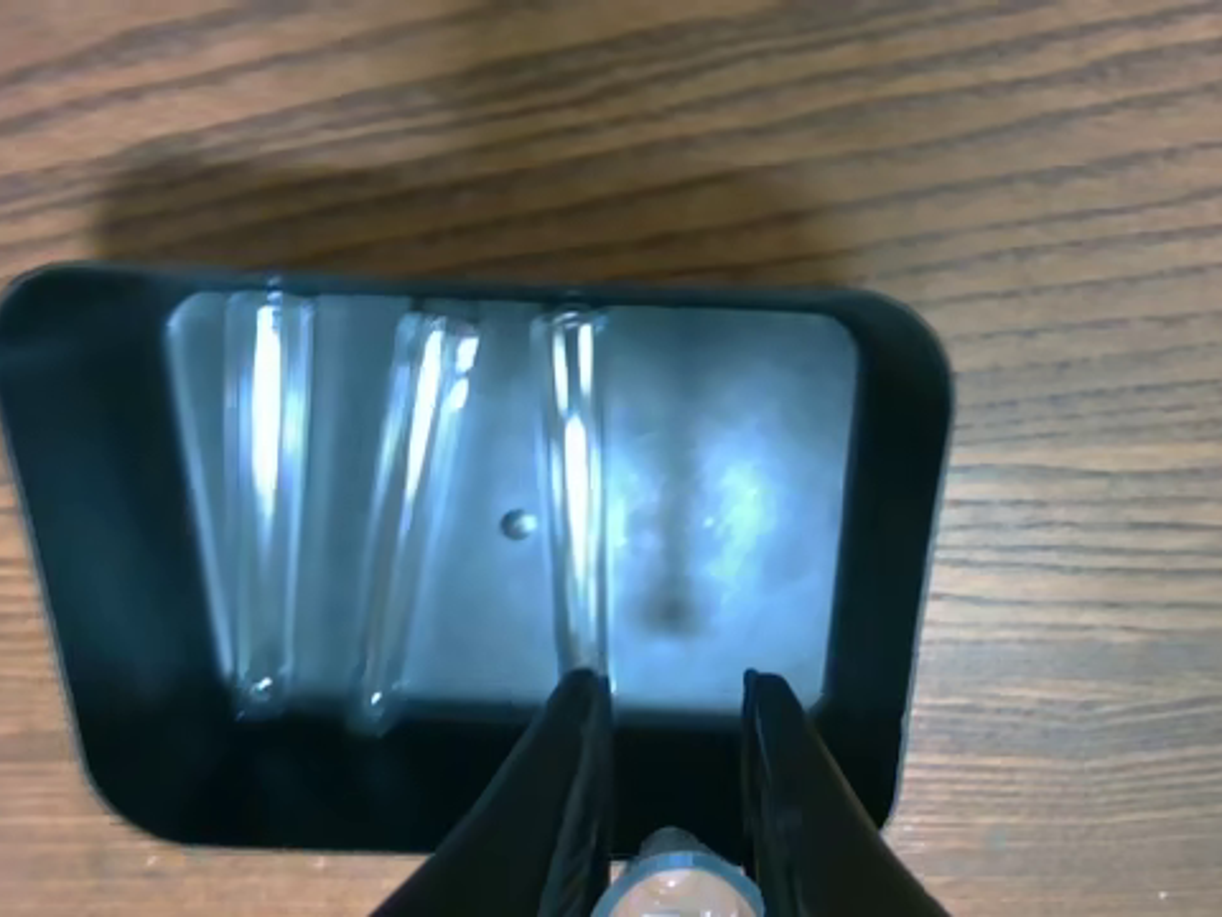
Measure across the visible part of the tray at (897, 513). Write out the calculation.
Real span ≈ 18.2 cm
Edges: (34, 550), (927, 583)
Span in the image = √((927 - 34)² + (583 - 550)²) = 894 px
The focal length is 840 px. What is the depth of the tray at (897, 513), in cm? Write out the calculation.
Depth = focal length · real span / span in the image = 840 · 18.2 / 894 = 17.1 cm
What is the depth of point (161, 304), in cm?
19.1
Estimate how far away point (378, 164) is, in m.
0.185
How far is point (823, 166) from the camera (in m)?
0.184
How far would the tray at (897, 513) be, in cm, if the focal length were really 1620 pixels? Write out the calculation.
Depth = focal length · real span / span in the image = 1620 · 18.2 / 894 = 33.0 cm
